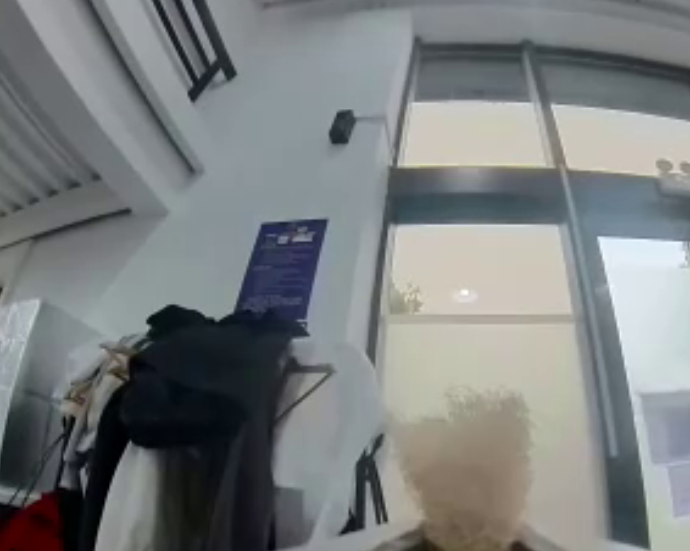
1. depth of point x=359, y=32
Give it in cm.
267.6 cm
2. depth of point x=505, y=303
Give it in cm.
153.2 cm
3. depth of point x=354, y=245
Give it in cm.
146.4 cm
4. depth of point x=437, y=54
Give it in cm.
297.2 cm
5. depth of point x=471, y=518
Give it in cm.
7.1 cm
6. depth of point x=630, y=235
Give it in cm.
151.0 cm
